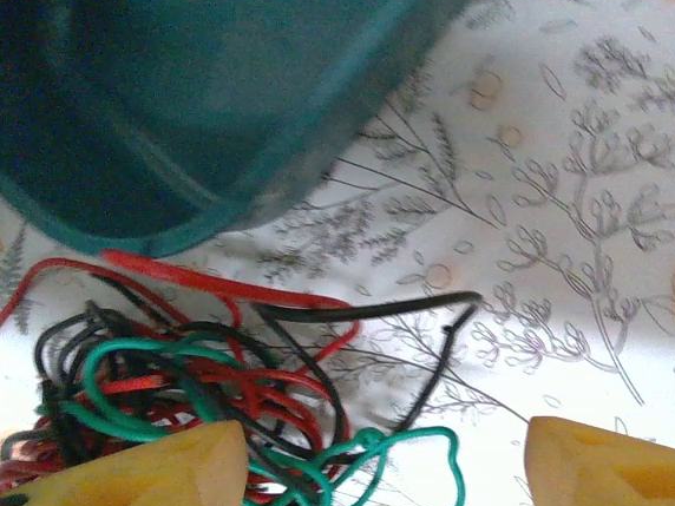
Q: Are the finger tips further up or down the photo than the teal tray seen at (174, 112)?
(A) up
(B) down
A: B
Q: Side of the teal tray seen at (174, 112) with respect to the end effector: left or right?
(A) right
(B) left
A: B
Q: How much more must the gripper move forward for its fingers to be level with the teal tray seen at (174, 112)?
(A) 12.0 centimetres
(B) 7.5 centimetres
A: A
